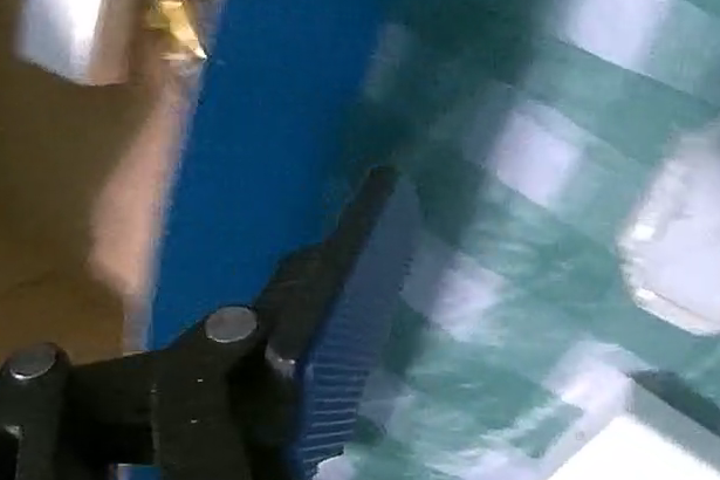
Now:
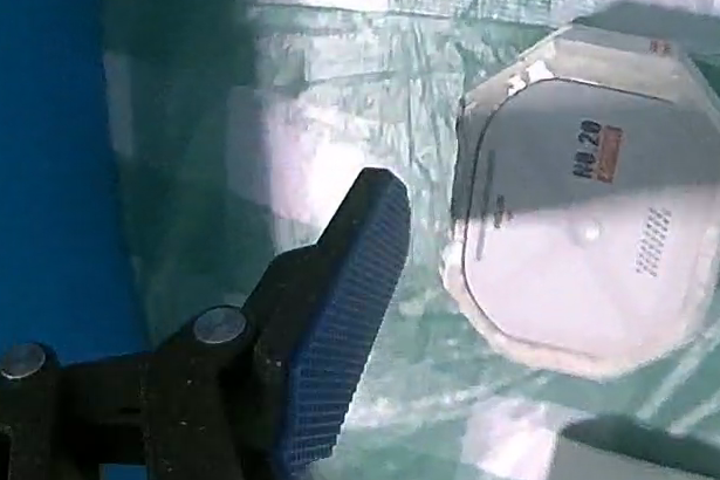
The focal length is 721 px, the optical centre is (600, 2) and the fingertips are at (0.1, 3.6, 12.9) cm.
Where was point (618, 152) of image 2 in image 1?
out of view
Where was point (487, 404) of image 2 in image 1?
[586, 345]
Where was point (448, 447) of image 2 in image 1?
[538, 373]
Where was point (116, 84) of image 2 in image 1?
[390, 44]
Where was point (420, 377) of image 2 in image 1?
[547, 316]
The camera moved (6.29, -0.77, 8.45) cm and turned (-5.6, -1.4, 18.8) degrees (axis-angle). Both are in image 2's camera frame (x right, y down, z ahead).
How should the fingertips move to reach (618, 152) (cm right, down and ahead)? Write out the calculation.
In image 1: out of view, so can't triangulate
Estimated depth ≈ 12.3 cm
Right of the camera = (x - centre x) × depth / focal length = (618 - 600) × 12.3 / 721 = 0.3 cm
Down from the camera = (y - centre y) × depth / focal length = (152 - 2) × 12.3 / 721 = 2.6 cm
From the fingertips = (right, down, depth) - fingertips = (0.3, 2.6, 12.3) - (0.1, 3.6, 12.9) = (0.2, -1.0, -0.6) cm
Would the fingertips close on that exact spot? maybe
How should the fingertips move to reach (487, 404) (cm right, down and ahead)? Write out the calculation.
In image 1: (586, 345)
Lens distortion: too large to triangulate
Estimated depth ≈ 15.4 cm
Right of the camera ≈ -2.7 cm
Down from the camera ≈ 9.8 cm
From the fingertips = (right, down, depth) - fingertips = (-2.7, 9.8, 15.4) - (0.1, 3.6, 12.9) = (-2.8, 6.2, 2.5) cm
Would the fingertips close on that exact spot? no
